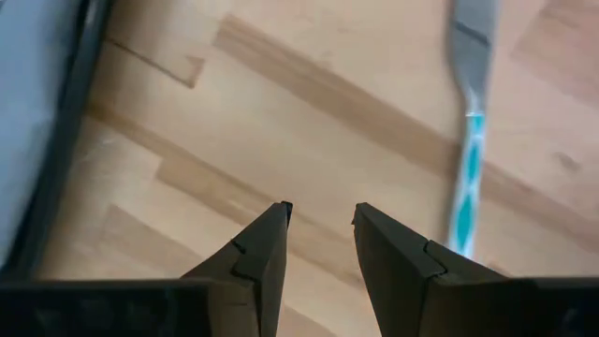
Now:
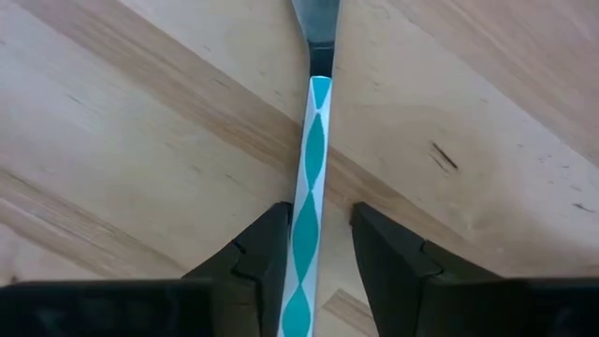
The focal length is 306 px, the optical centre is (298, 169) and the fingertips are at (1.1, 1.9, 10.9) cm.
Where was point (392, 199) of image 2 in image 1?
[528, 192]
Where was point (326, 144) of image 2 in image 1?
[481, 158]
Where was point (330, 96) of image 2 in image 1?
[485, 127]
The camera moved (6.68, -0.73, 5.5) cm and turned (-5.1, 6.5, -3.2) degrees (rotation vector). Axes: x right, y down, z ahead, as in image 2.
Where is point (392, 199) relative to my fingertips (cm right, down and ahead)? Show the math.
Match in image 1: (528, 192)
Lens distortion: small
With the camera's turn undone = (528, 192) rotated by (5.1, -6.5, 3.2) degrees = (476, 175)
Parallax in x = 476 - 392 = 84 px
Pixels from centre = 476 - 298 = 178 px
Depth = (focal length · move right - pixels from centre · move ahead) / parallax = (306 · 6.68 - 178 · 5.5) / 84 = (2044.08 - 979) / 84 = 1065.08 / 84 = 12.7 cm
Right of the camera = (x - centre x) · depth / focal length = (392 - 298) · 12.7 / 306 = 3.9 cm
Down from the camera = (y - centre y) · depth / focal length = (199 - 169) · 12.7 / 306 = 1.2 cm
Offset = (right, down, depth) - fingertips = (3.9, 1.2, 12.7) - (1.1, 1.9, 10.9) = (2.8, -0.7, 1.8) cm
Is that point where the fingertips would close? no
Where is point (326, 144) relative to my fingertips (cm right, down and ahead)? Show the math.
Match in image 1: (481, 158)
Lens distortion: small
With the camera's turn undone = (481, 158) rotated by (5.1, -6.5, 3.2) degrees = (439, 141)
Parallax in x = 439 - 326 = 113 px
Pixels from centre = 439 - 298 = 141 px
Depth = (focal length · move right - pixels from centre · move ahead) / parallax = (306 · 6.68 - 141 · 5.5) / 113 = (2044.08 - 775.5) / 113 = 1268.58 / 113 = 11.2 cm
Right of the camera = (x - centre x) · depth / focal length = (326 - 298) · 11.2 / 306 = 1.0 cm
Down from the camera = (y - centre y) · depth / focal length = (144 - 169) · 11.2 / 306 = -0.9 cm
Offset = (right, down, depth) - fingertips = (1.0, -0.9, 11.2) - (1.1, 1.9, 10.9) = (-0.1, -2.8, 0.3) cm
Is that point where the fingertips would close? no
